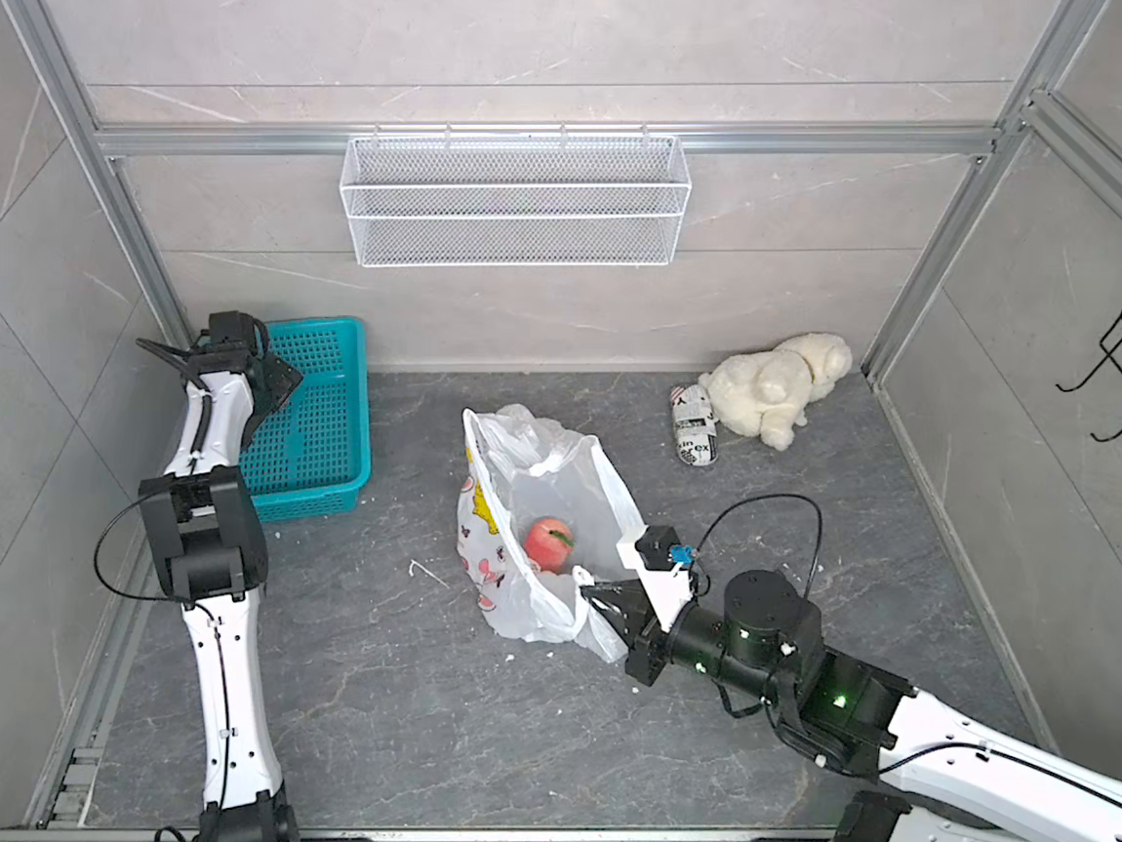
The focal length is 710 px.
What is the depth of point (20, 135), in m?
0.835
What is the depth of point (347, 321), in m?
1.167
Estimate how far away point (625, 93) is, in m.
0.903
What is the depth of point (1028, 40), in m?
0.856
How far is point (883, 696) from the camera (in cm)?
55.5
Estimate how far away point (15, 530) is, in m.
0.828
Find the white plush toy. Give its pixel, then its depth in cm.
(760, 394), 106.0 cm
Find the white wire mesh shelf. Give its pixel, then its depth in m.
(603, 182), 0.938 m
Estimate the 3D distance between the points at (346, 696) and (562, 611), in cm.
32.1
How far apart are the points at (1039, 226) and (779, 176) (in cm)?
32.8
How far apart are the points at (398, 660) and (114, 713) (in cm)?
35.2
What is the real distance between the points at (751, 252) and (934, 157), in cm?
25.9
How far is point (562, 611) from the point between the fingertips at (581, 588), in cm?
4.4
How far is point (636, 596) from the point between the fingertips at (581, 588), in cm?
9.5
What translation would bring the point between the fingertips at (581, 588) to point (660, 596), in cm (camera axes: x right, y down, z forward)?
6.0, -1.3, -9.0
